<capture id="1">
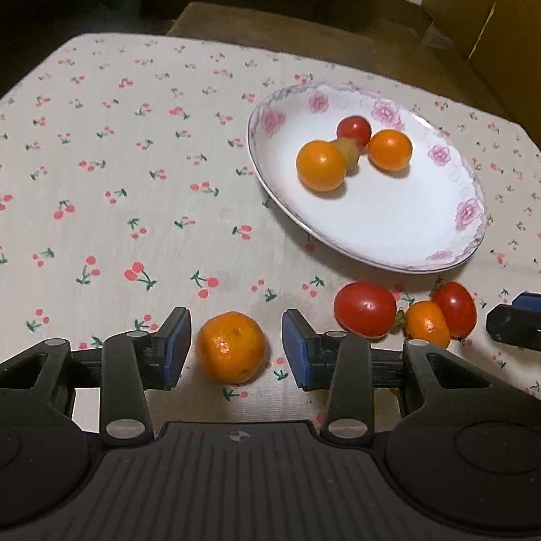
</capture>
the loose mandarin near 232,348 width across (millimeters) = 34
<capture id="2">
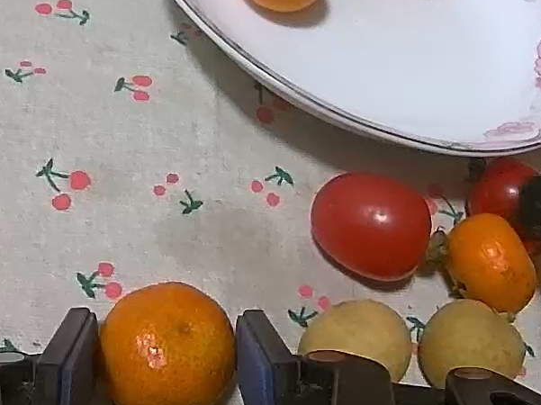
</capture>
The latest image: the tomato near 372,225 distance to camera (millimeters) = 183
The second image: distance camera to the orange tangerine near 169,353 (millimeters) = 141
